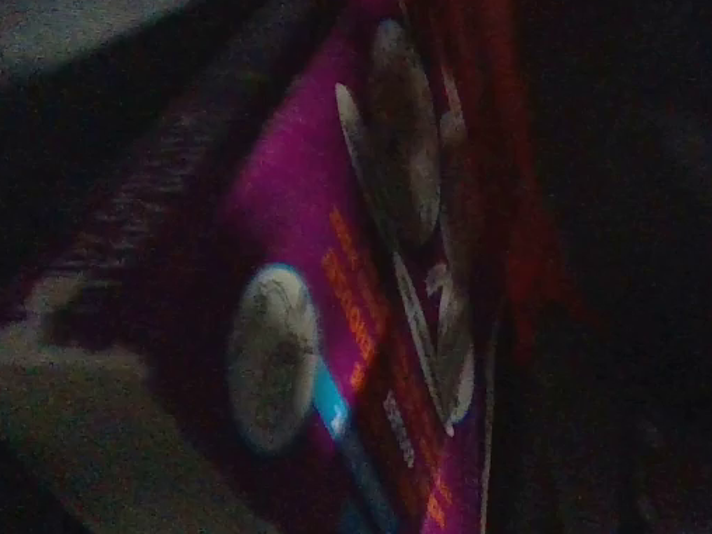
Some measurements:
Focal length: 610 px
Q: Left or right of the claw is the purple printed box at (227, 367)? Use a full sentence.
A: Aligning the TCP with the purple printed box at (227, 367) requires a shift to the left.
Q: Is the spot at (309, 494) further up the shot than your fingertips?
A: No.
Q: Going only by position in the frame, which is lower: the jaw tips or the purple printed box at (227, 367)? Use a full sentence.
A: In the frame, the purple printed box at (227, 367) appears lower than the jaw tips.
